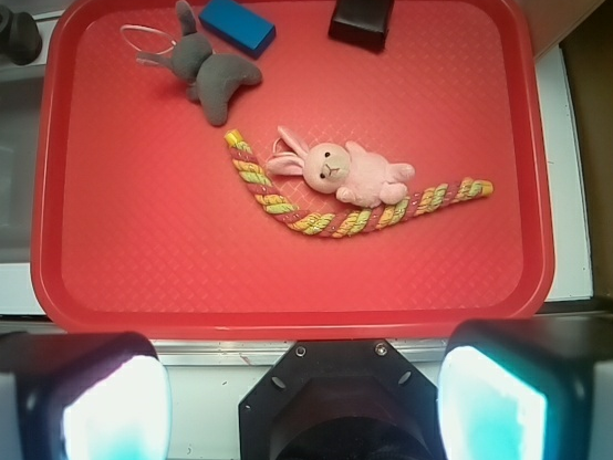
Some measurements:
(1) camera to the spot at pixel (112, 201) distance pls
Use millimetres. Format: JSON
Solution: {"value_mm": 312}
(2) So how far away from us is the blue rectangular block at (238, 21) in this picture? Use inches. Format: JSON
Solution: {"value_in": 12.4}
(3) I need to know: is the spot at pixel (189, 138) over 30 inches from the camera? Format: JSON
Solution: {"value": false}
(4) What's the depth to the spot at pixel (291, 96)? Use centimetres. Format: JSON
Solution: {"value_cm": 32.1}
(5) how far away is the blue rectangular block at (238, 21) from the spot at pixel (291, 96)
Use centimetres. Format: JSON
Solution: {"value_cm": 8.3}
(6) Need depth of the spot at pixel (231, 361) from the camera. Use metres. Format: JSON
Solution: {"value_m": 0.306}
